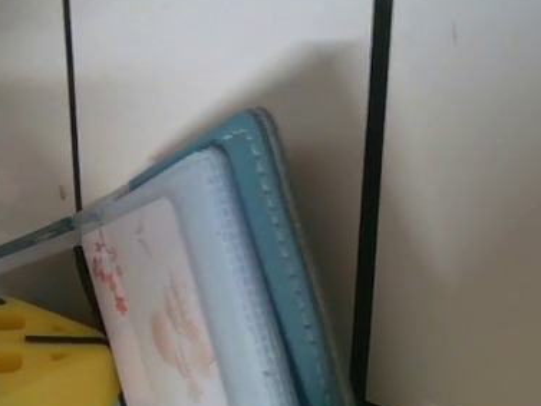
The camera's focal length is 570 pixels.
the spot at (178, 122) distance from viewpoint	5 inches
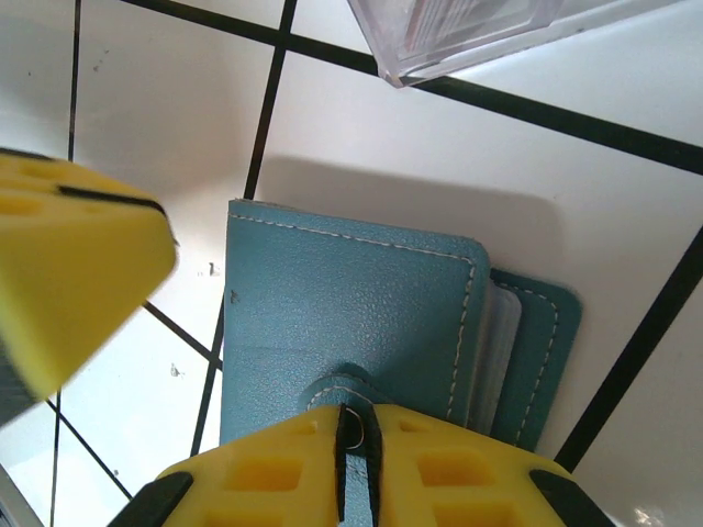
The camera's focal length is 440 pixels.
the spot at (402, 132) distance from viewpoint	4 inches
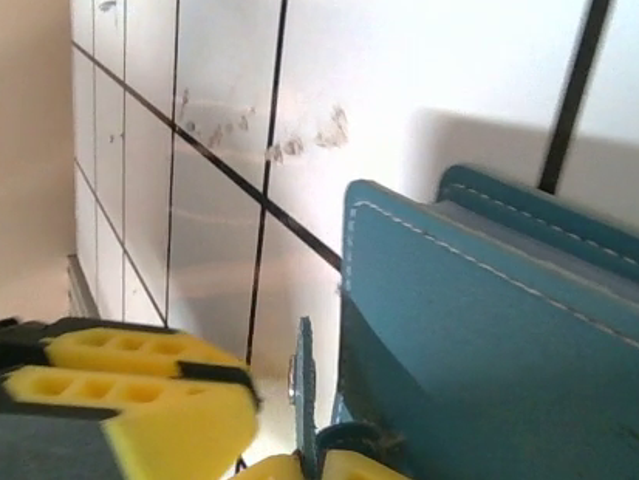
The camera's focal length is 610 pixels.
the spot at (280, 315) distance from viewpoint	7 inches
